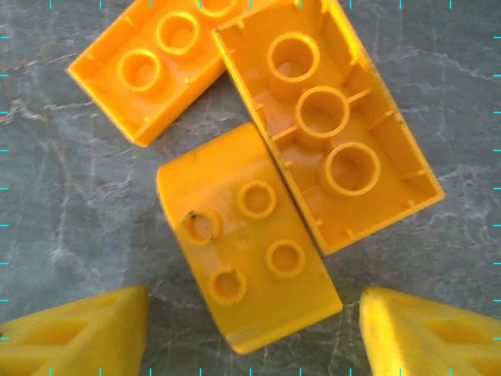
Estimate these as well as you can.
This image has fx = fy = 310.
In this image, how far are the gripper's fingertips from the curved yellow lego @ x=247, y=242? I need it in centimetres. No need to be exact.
approximately 3 centimeters
